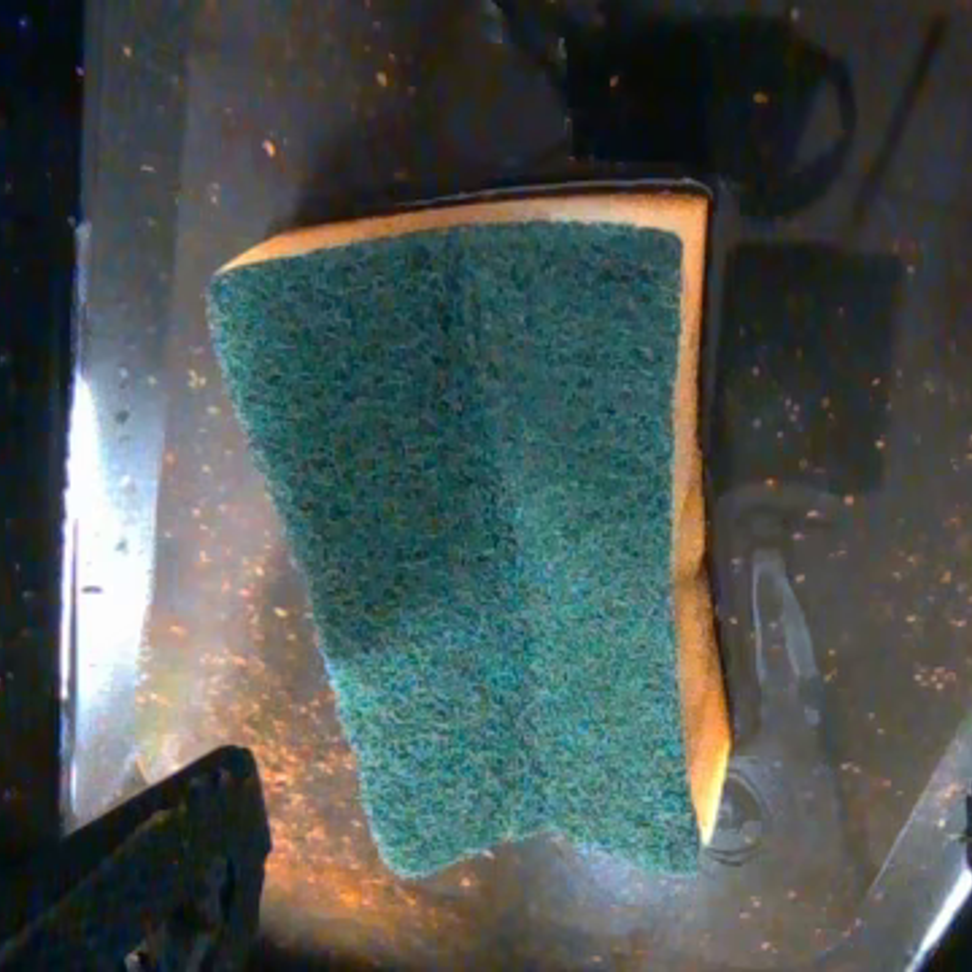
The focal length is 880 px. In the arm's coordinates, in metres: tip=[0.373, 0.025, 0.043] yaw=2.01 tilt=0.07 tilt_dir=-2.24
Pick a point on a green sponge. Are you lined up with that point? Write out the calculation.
Green sponge: at (452, 346)
Where the gripper would land: (615, 683)
Error right in the picture ≈ -0.019 m
Error up in the picture ≈ 0.044 m
Picture right, in the arm's axes = (cos(yaw), sin(yaw)) = (cos(2.01), sin(2.01)) = (-0.425, 0.905)
Picture up, in the arm's axes = (-sin(yaw), cos(yaw)) = (-0.905, -0.425)
Move = error right · picture right + error up · picture up = -0.019 · (-0.425, 0.905) + 0.044 · (-0.905, -0.425) = (-0.032, -0.036) m
Goal = tip + move = (0.373, 0.025) + (-0.032, -0.036) = (0.341, -0.011) m
Length of the move = √((-0.032)² + (-0.036)²) = 0.048 m
Lined up (within 0.02 m)? 0.048 ≥ 0.02, so no
